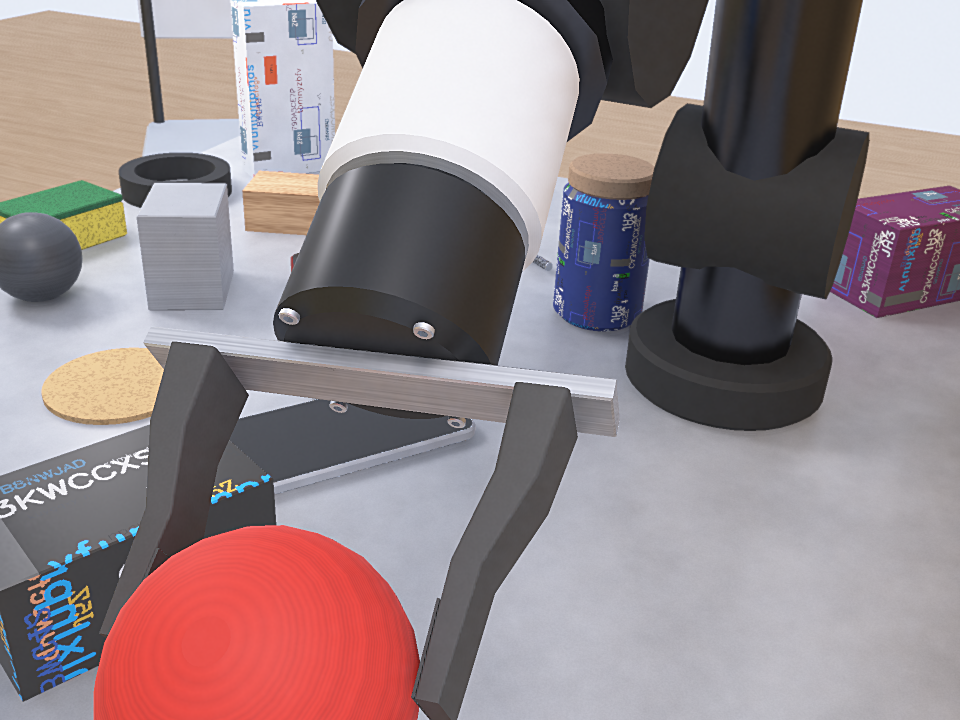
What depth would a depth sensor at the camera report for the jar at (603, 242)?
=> Approx. 71.2 cm
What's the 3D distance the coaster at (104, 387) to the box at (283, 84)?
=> Approx. 45.5 cm
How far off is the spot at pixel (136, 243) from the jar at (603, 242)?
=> Approx. 41.4 cm
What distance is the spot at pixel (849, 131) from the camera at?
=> Approx. 59.4 cm
